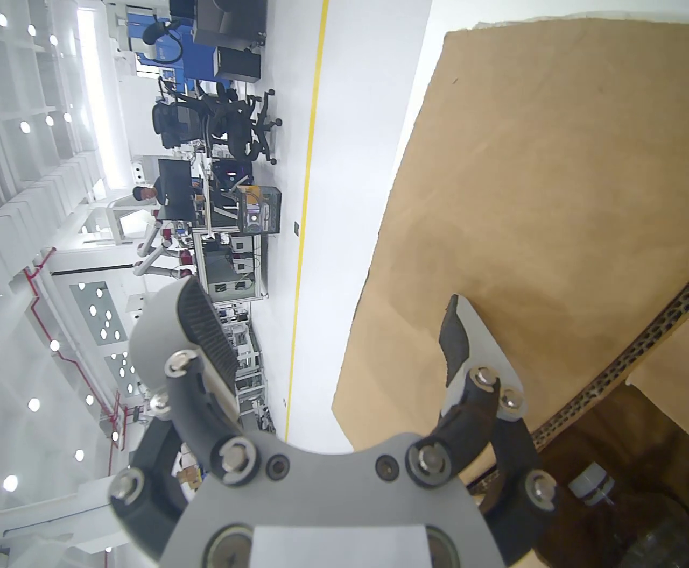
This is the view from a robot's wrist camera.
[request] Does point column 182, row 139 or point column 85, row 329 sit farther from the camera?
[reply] Point column 85, row 329
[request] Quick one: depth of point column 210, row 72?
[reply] 10.0 ft
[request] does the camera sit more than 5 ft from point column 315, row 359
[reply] Yep
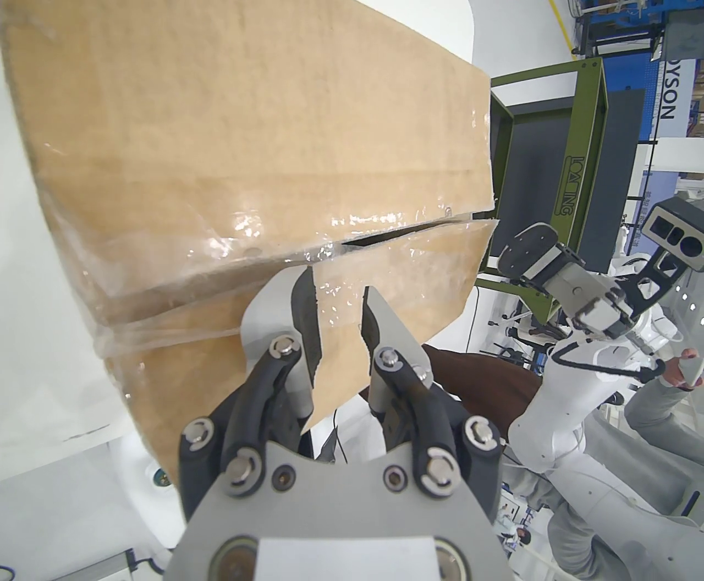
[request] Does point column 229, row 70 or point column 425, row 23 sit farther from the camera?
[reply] Point column 425, row 23
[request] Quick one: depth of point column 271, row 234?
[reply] 0.4 ft
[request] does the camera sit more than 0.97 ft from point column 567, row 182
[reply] Yep
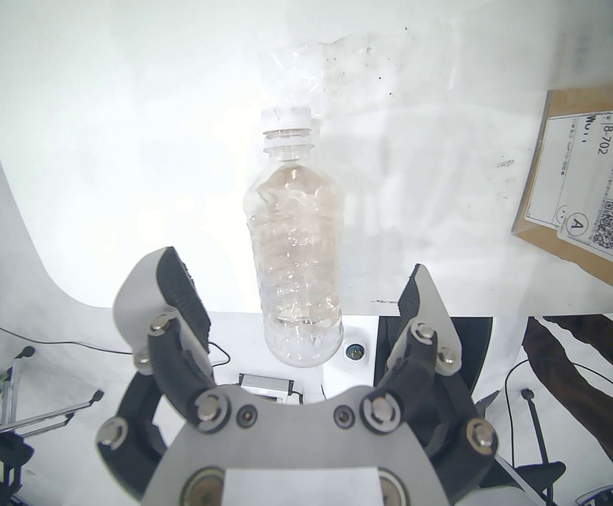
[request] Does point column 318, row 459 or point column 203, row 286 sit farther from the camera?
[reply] Point column 203, row 286
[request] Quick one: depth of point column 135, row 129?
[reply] 0.6 ft
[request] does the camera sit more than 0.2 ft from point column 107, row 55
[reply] Yep
